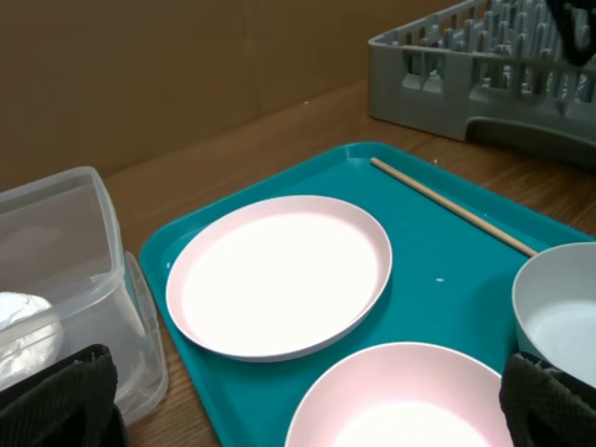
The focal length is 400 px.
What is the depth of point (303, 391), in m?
0.259
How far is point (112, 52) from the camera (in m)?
0.512
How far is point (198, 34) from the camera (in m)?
0.555
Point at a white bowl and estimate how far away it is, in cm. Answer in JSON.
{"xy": [406, 395], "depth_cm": 22.7}
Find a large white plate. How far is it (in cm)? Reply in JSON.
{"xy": [279, 273], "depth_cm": 34.6}
